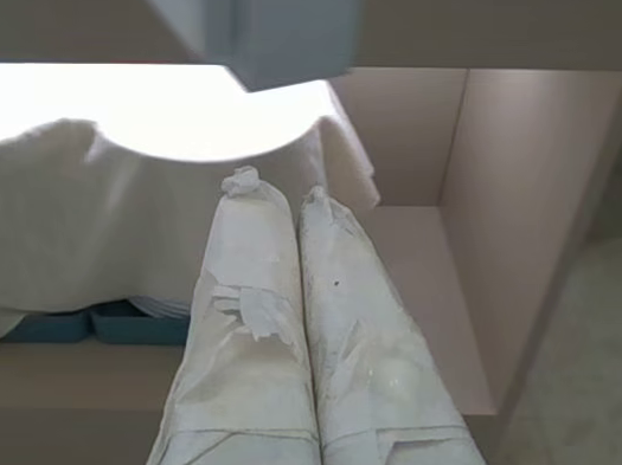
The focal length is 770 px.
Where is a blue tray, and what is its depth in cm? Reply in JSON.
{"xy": [47, 327], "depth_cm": 86.5}
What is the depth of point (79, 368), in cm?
85.5
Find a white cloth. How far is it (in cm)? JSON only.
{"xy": [20, 175], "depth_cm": 75.2}
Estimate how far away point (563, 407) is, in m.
1.294
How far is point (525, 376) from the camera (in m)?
0.767
